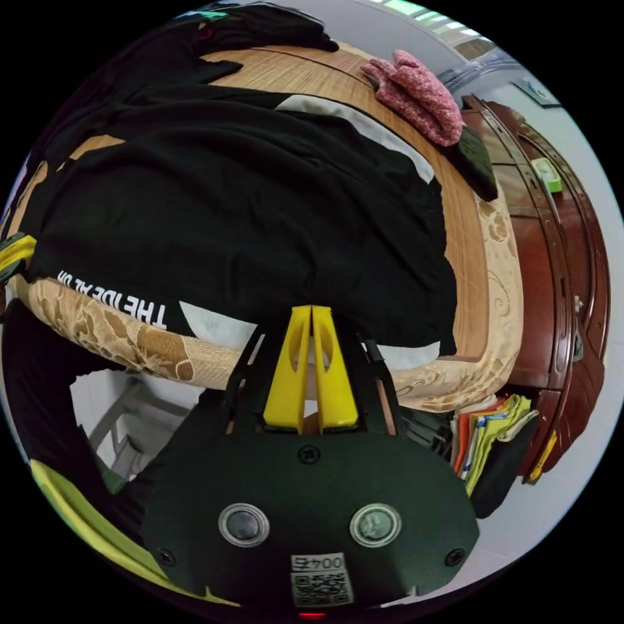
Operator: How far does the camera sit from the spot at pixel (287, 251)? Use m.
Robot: Looks like 0.195 m.
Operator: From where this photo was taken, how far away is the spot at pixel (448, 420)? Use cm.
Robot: Looks like 47.4 cm.
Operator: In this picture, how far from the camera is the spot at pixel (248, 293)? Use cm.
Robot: Around 18.4 cm.
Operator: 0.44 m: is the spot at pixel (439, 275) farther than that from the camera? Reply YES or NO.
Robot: NO
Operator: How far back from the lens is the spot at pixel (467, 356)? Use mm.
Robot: Estimated at 368 mm.
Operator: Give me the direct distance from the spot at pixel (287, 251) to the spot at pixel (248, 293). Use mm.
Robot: 63 mm or so.
